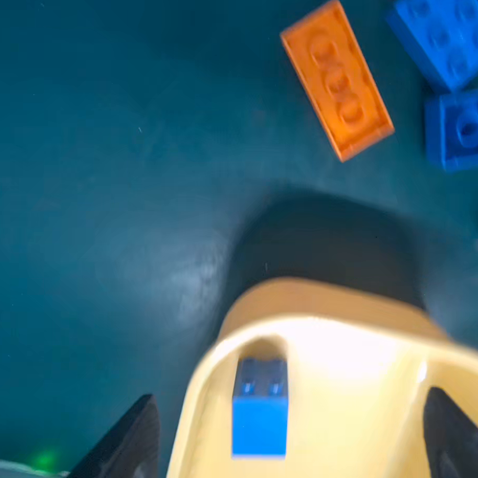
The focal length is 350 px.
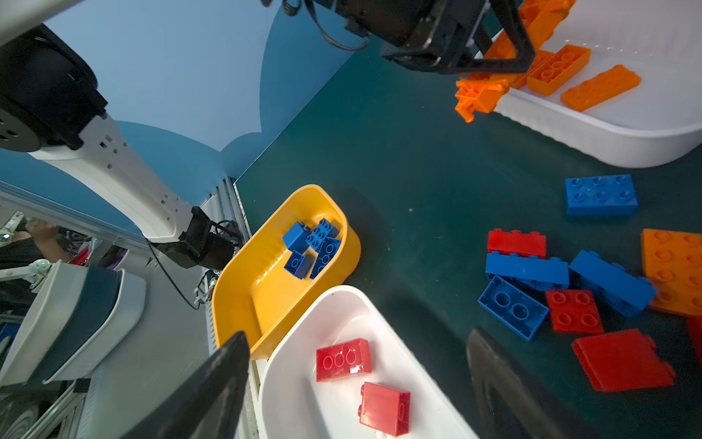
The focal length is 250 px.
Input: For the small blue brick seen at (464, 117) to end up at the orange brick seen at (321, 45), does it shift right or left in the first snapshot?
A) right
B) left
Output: B
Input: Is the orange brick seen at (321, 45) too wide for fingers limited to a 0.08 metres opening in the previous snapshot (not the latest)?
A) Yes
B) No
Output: B
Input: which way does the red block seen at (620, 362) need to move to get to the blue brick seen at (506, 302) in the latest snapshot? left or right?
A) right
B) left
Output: B
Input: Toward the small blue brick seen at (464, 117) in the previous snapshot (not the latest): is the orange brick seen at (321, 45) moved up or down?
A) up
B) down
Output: B
